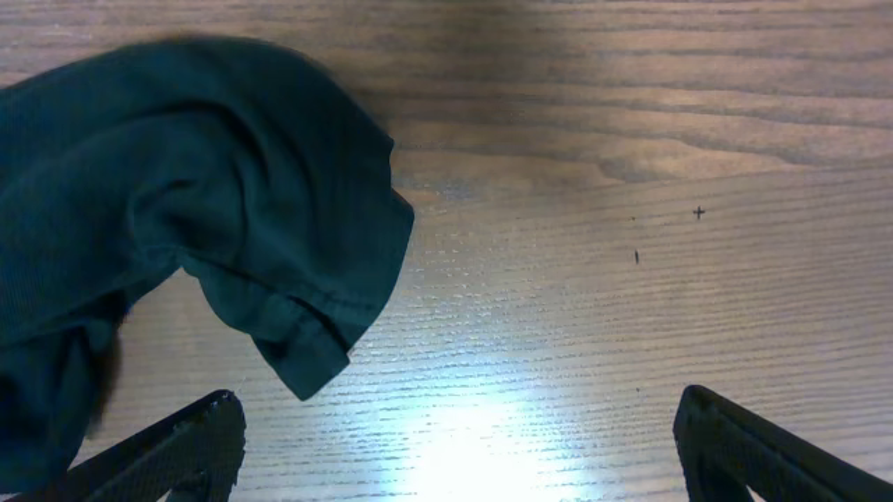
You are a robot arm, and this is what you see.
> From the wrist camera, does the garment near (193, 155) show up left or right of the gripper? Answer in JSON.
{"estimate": "left"}
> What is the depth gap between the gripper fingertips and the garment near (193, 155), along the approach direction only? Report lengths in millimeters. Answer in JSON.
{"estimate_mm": 106}
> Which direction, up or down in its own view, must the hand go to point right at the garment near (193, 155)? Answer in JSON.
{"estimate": "up"}
